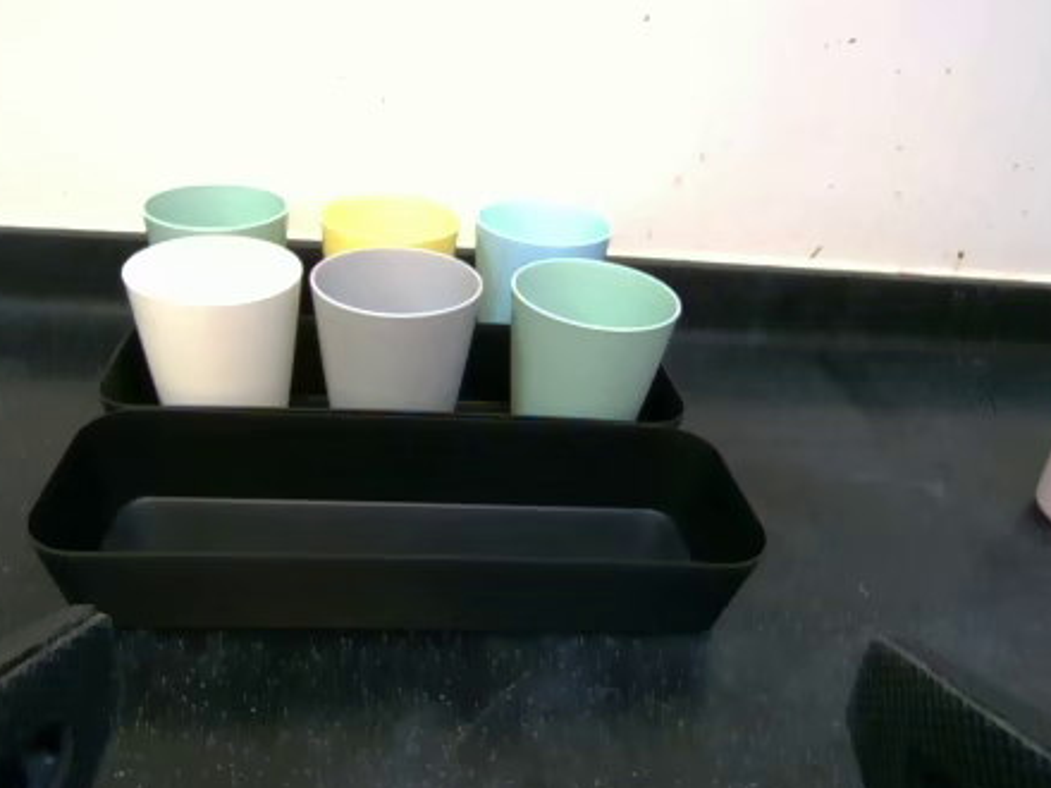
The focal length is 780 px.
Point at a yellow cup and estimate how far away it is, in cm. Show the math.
Position in the image: (431, 228)
Endpoints: (323, 227), (456, 224)
Span in pixels = √((456 − 323)² + (227 − 224)²) = 133 px
Real span ≈ 7.8 cm
Distance = focal length × real span ÷ span in pixels = 780 × 7.8 ÷ 133 = 45.7 cm
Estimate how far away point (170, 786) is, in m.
0.233
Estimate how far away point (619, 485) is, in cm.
35.4
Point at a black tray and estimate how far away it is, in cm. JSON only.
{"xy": [225, 516], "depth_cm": 33.9}
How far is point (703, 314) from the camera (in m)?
0.518
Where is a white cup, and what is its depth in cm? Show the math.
Position in the image: (225, 337)
Endpoints: (137, 321), (294, 321)
Span in pixels = 294 − 137 = 157 px
Real span ≈ 6.7 cm
Distance = focal length × real span ÷ span in pixels = 780 × 6.7 ÷ 157 = 33.3 cm
